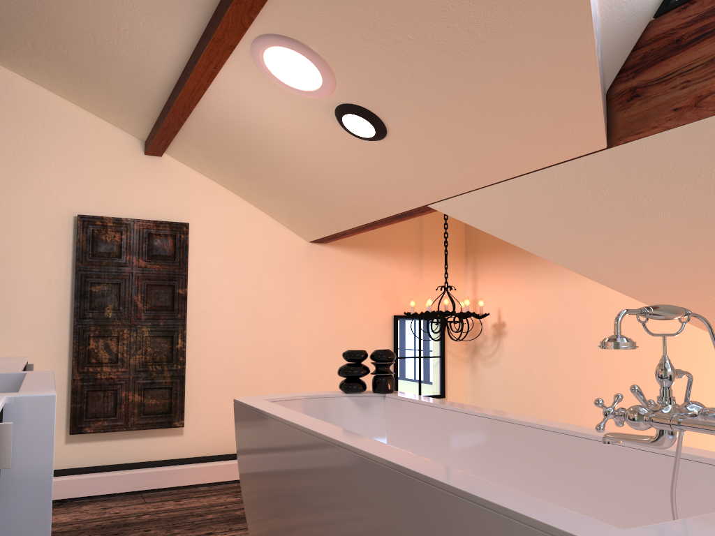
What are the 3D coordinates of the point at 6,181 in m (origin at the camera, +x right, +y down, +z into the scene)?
(-2.00, -0.63, 3.53)

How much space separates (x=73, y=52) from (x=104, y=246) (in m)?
1.10

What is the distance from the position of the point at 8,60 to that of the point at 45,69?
253 millimetres

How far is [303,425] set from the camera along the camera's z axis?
1.96 meters

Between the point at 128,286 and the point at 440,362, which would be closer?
the point at 128,286

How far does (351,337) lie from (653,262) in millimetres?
2549

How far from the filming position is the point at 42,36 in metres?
3.04

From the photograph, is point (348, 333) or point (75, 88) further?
point (348, 333)

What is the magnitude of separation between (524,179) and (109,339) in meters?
2.57

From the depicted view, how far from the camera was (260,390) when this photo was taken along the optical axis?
163 inches

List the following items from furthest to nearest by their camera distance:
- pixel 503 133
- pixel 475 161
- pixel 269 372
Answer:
pixel 269 372 → pixel 475 161 → pixel 503 133

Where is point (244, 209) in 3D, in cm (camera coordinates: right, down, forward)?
(-76, -56, 415)

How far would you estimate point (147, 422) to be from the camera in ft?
12.3

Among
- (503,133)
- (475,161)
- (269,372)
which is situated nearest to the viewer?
(503,133)

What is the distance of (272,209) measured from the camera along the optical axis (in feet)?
13.4

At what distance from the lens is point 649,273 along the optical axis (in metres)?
2.23

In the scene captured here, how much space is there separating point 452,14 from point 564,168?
2.33 feet

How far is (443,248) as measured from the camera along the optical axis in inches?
191

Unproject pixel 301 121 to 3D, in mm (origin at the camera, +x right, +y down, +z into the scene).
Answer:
(-256, -781, 2813)

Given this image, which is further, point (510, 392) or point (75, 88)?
point (510, 392)

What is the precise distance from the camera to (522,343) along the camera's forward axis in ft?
14.1

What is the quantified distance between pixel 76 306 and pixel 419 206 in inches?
81.6

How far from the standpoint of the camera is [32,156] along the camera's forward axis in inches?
142
